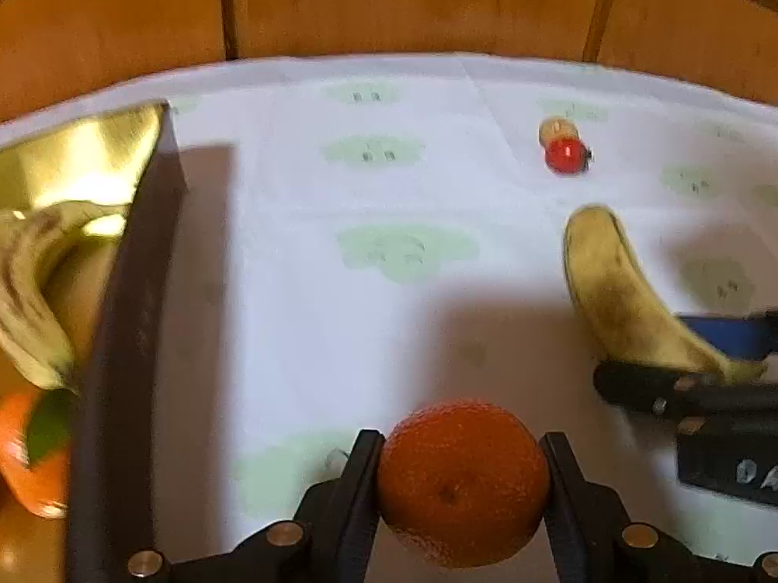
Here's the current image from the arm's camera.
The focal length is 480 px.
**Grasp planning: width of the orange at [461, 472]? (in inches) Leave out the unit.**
1.5

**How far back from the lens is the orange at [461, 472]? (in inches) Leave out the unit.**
3.6

